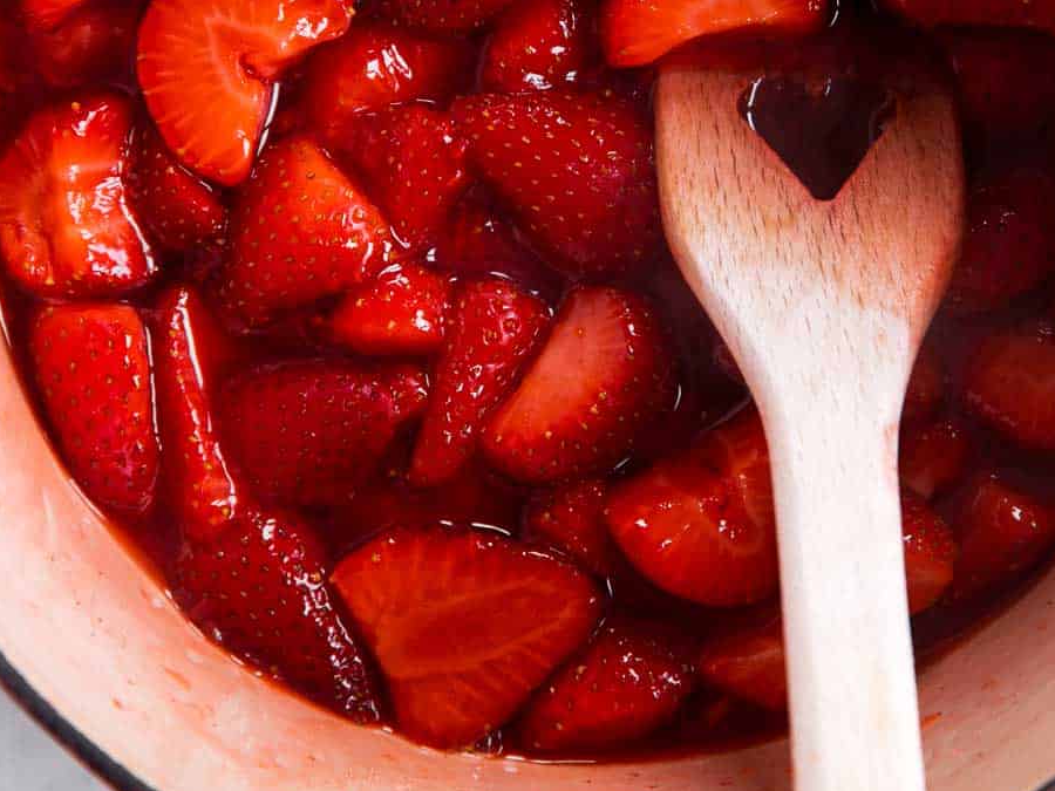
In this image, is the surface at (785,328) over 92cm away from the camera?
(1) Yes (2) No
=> 2
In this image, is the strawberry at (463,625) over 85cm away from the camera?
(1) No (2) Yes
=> 1
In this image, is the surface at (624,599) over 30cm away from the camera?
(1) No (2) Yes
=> 2
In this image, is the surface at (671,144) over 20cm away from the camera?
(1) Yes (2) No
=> 1
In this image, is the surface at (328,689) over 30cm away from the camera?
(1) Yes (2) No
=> 1
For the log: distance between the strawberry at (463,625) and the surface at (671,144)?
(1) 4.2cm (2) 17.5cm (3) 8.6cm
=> 3
